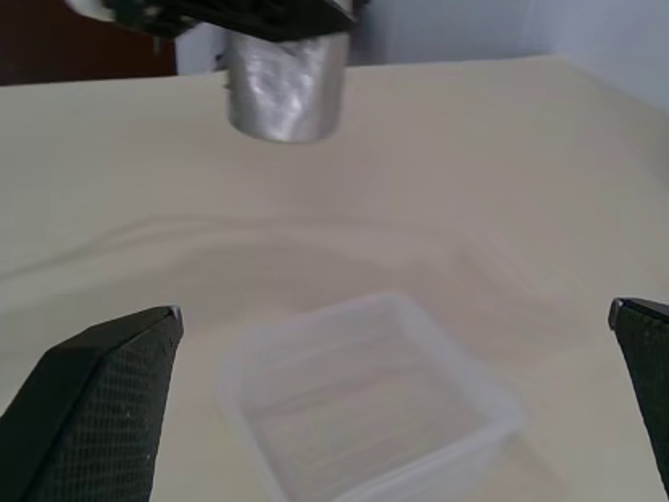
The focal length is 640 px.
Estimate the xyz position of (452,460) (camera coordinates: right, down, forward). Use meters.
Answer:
(0.051, 0.092, 0.274)

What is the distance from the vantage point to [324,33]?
9.48 inches

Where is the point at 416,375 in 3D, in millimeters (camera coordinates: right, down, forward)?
(44, 67, 339)

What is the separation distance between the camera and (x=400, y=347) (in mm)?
356

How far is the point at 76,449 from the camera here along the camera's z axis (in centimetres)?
6.5

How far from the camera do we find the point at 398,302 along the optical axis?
37.4 cm

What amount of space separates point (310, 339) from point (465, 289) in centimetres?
11.8

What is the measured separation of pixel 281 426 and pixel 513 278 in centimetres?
20.2

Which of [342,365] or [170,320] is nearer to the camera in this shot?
[170,320]

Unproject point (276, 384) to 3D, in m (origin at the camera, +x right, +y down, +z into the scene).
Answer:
(-0.030, 0.069, 0.328)

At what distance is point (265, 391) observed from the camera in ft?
1.061

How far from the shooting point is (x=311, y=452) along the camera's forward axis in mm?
297

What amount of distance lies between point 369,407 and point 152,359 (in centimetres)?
24.4

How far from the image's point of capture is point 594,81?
79.9 centimetres

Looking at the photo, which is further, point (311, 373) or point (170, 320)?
point (311, 373)

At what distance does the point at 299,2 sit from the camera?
0.760 ft

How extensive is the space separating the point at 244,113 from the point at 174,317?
0.187 meters

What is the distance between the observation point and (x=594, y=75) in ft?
2.697

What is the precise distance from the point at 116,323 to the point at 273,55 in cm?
18.7

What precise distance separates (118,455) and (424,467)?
21.0cm
